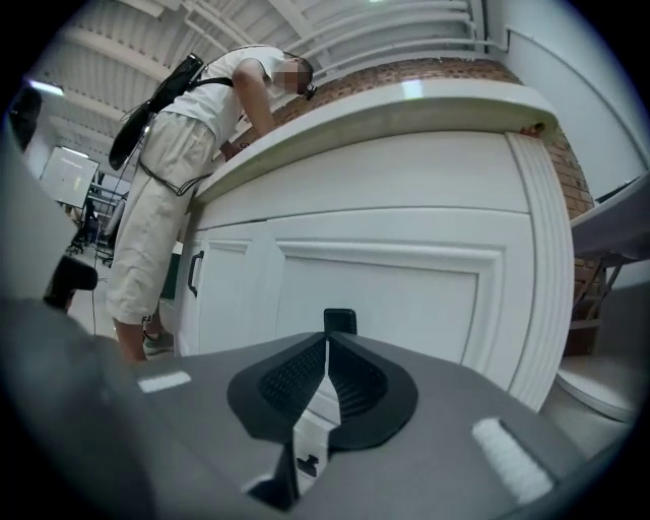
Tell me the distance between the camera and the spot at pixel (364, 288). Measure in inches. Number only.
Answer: 4.8
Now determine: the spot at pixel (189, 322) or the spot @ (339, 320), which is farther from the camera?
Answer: spot at pixel (189, 322)
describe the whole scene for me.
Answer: a gripper with dark, ridged fingers points at a white panelled cabinet in an indoor room. on the left, someone in a white t-shirt and light trousers with a black backpack leans over the countertop. behind them there's a brick wall, white pipes near the ceiling and a whiteboard further back.
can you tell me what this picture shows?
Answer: it's a low, wide-angle view past a gripper towards a white cabinet, with a person leaning over the top of it.
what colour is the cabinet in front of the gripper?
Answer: the cabinet is white.
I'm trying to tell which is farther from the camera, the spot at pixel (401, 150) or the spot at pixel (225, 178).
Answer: spot at pixel (225, 178)
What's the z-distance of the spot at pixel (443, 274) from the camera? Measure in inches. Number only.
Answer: 3.7
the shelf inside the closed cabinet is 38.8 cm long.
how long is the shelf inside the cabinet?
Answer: it's 38.8 cm long.
